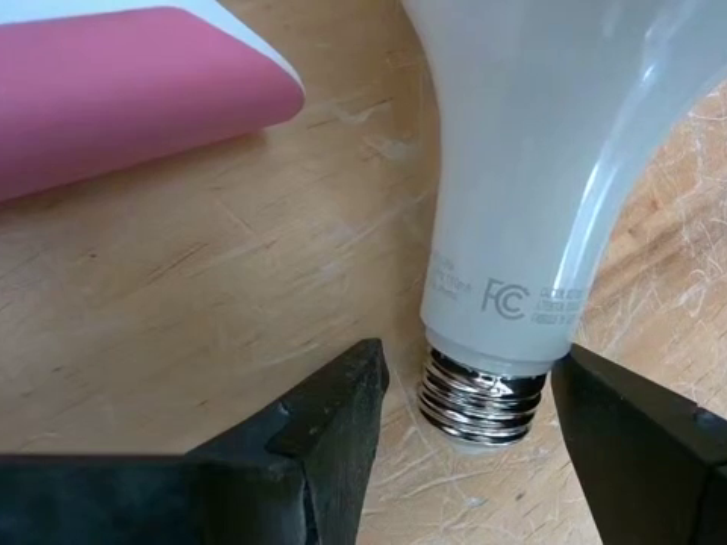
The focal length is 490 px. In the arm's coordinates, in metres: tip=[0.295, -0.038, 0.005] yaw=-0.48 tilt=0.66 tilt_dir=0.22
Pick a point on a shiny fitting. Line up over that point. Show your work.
Shiny fitting: pixel (479, 406)
Spot straight below the gripper: (452, 362)
Offset right in the image ≈ -0.002 m
Offset up in the image ≈ -0.008 m
Image right, in the arm's axes = (cos(yaw), sin(yaw)) = (cos(-0.48), sin(-0.48)) = (0.887, -0.462)
Image up, in the arm's axes = (-sin(yaw), cos(yaw)) = (0.462, 0.887)
Move = offset right * image right + offset up * image up = -0.002 * (0.887, -0.462) + (-0.008) * (0.462, 0.887) = (-0.005, -0.006) m
New position = tip + move = (0.295, -0.038) + (-0.005, -0.006) = (0.290, -0.044) m
Length of the move = sqrt((-0.005)^2 + (-0.006)^2) = 0.008 m
Lined up before the move (within 0.02 m)? 0.008 < 0.02, so yes
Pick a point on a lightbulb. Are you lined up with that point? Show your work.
Lightbulb: pixel (570, 76)
Spot straight below the gripper: (452, 362)
Offset right in the image ≈ -0.002 m
Offset up in the image ≈ 0.050 m
Image right, in the arm's axes = (cos(yaw), sin(yaw)) = (cos(-0.48), sin(-0.48)) = (0.887, -0.462)
Image up, in the arm's axes = (-sin(yaw), cos(yaw)) = (0.462, 0.887)
Move = offset right * image right + offset up * image up = -0.002 * (0.887, -0.462) + 0.050 * (0.462, 0.887) = (0.021, 0.045) m
New position = tip + move = (0.295, -0.038) + (0.021, 0.045) = (0.316, 0.007) m
Length of the move = sqrt(0.021^2 + 0.045^2) = 0.050 m
Lined up (within 0.02 m)? 0.050 >= 0.02, so no
